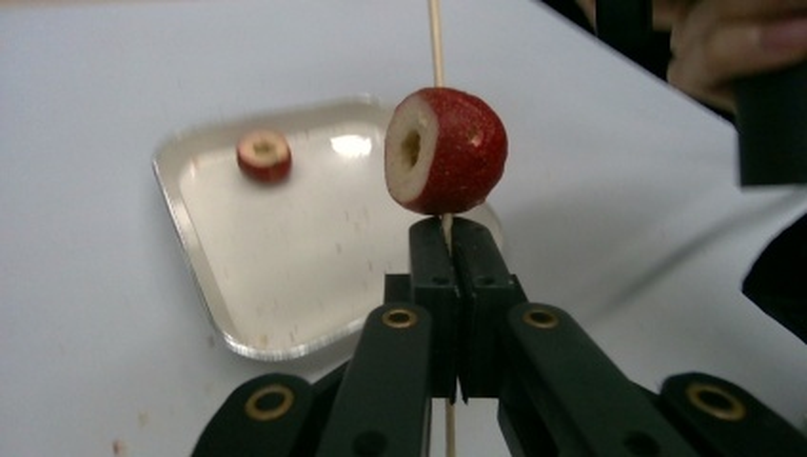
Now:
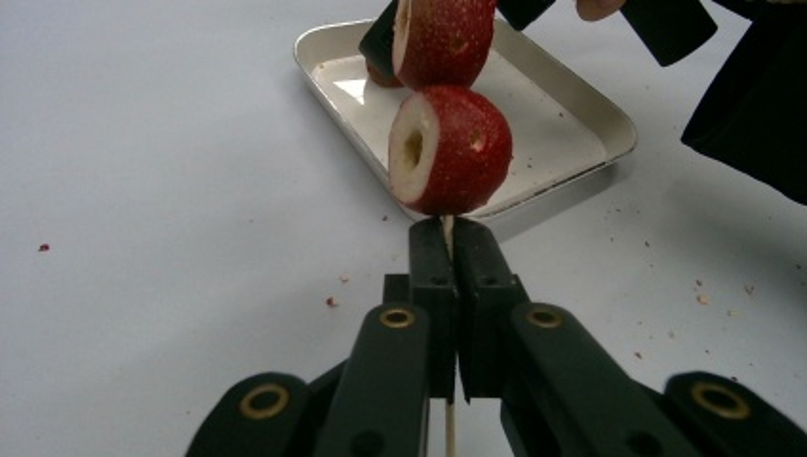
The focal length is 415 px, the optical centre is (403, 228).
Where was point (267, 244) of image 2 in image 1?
[71, 377]
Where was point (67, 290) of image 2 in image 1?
out of view
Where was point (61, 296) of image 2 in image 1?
out of view
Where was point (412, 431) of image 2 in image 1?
on the gripper
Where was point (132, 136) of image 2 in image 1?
out of view
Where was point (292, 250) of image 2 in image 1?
[96, 383]
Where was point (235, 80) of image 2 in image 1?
[101, 182]
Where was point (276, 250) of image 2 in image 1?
[79, 384]
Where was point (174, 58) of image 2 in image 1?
[43, 157]
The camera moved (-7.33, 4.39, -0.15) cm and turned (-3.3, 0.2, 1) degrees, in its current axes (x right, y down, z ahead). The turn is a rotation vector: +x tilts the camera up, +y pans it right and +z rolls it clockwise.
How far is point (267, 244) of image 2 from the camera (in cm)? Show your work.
In image 1: (71, 377)
Lens distortion: small
With the camera's turn undone = (71, 377) rotated by (3.3, -0.2, -1) degrees = (77, 357)
Shift in x = 77 - 267 = -190 px
Pixels from centre = 77 - 403 = -326 px
Depth = (focal length · move right - pixels from centre · move ahead) / shift = (415 · (-7.33) - (-326) · (-0.15)) / (-190) = (-3041.95 - 48.9) / (-190) = -3090.85 / (-190) = 16.3 cm
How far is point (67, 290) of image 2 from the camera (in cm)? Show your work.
In image 1: out of view, so can't triangulate
Depth ≈ 13.6 cm
